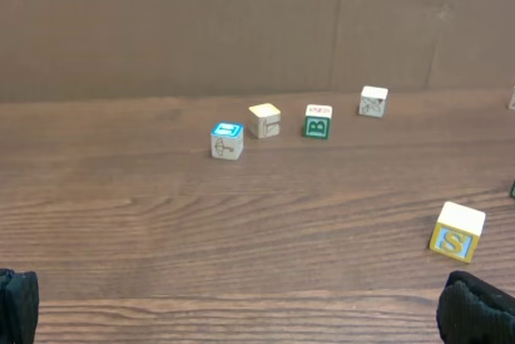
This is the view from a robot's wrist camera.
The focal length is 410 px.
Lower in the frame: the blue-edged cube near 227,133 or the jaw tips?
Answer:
The jaw tips.
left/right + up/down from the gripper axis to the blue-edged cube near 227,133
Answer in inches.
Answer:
0.2 in to the right / 4.3 in down.
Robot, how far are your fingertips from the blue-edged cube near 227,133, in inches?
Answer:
Approximately 14.1 in.
